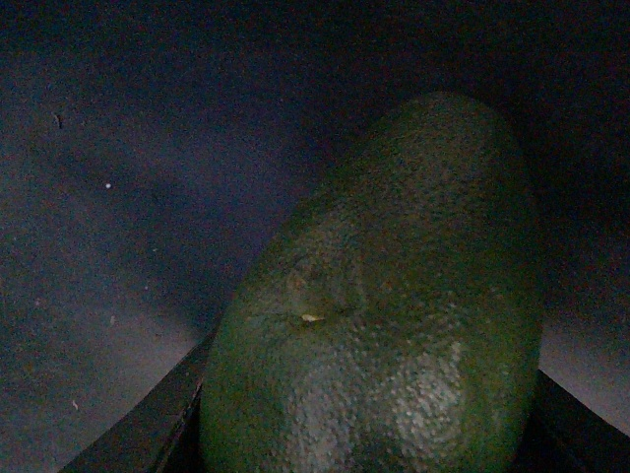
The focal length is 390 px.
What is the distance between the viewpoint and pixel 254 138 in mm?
110

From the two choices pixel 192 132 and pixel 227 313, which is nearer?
pixel 227 313

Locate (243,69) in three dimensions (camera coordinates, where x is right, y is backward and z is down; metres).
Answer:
(-0.020, -0.109, -0.048)

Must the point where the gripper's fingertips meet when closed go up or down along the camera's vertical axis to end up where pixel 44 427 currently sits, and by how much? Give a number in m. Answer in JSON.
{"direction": "down", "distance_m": 0.035}

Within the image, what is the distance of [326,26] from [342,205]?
6.7 centimetres

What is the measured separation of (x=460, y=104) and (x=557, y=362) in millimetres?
77

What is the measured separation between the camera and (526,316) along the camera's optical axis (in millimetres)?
63

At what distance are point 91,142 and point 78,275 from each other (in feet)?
0.129

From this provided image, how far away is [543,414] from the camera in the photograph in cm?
6.7

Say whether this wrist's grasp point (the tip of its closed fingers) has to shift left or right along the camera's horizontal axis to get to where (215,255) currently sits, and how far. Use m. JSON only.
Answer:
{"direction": "left", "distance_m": 0.036}

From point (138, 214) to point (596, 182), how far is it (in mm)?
126

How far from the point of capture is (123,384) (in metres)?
0.117

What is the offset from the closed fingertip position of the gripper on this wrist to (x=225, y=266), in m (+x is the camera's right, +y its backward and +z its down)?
(-0.033, -0.011, -0.015)

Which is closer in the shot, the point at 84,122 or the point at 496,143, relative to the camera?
the point at 496,143

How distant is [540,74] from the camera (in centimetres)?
10.2

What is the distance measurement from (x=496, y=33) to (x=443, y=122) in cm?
5.2

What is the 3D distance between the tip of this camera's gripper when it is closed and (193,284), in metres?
0.046

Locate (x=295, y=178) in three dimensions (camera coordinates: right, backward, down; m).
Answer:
(-0.005, -0.109, -0.017)

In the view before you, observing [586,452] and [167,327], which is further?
[167,327]

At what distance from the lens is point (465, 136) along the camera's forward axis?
69 mm

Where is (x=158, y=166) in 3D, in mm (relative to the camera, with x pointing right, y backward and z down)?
(-45, -112, -22)

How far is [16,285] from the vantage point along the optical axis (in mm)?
117

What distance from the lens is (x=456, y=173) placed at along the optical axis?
64 mm

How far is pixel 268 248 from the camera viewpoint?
0.071 m

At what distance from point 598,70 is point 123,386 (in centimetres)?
15.9
